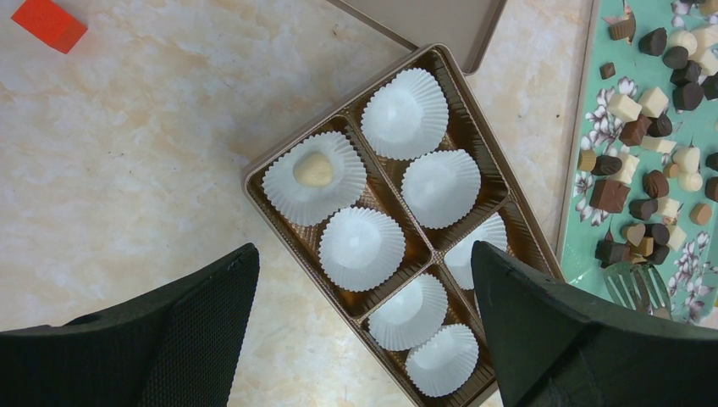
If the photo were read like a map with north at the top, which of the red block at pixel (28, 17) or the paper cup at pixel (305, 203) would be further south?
The paper cup.
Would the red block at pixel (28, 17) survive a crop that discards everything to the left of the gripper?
No.
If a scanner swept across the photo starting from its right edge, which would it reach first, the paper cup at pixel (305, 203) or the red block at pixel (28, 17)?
The paper cup.
